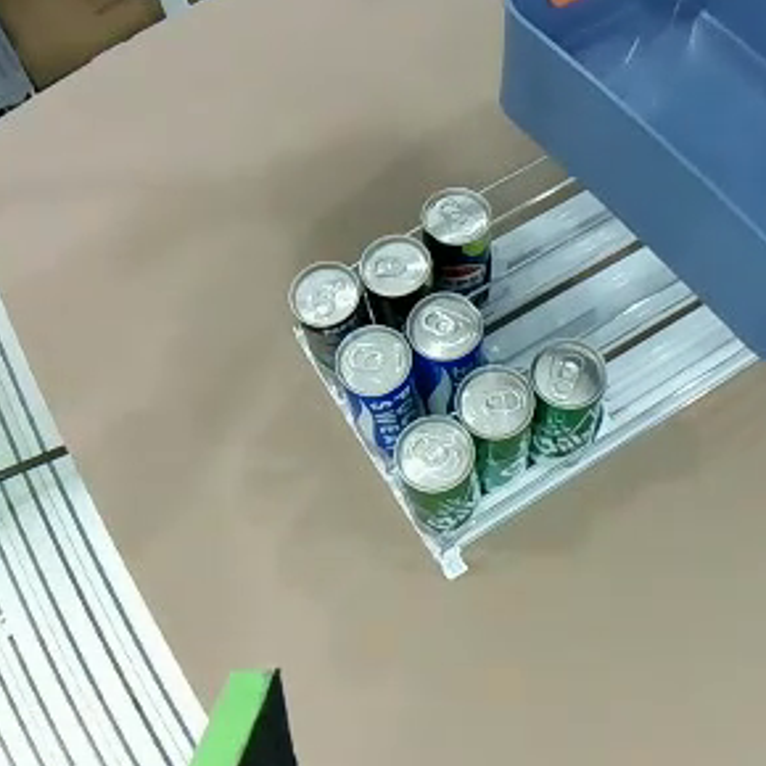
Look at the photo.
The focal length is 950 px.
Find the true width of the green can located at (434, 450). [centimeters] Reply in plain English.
The breadth of the green can located at (434, 450) is about 4.7 cm.
